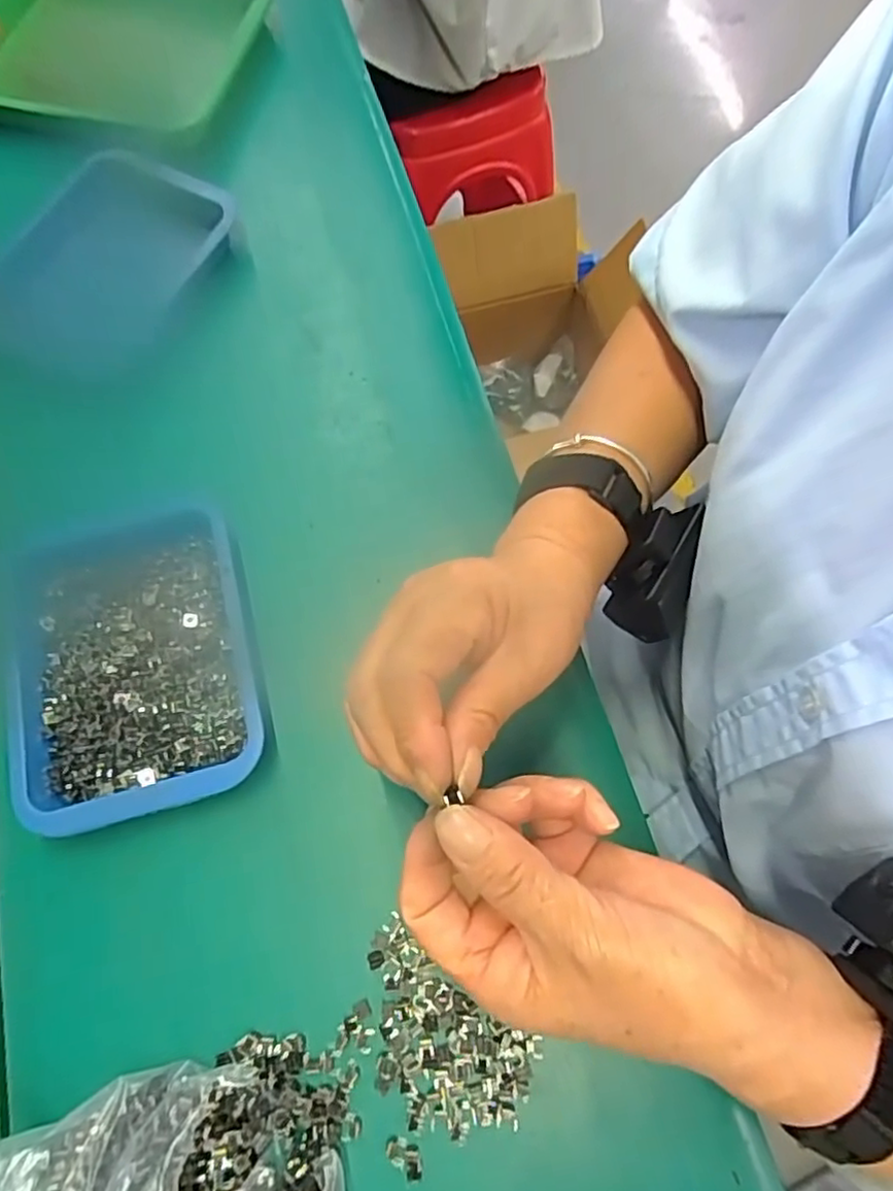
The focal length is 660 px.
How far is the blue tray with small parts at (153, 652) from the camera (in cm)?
33.3
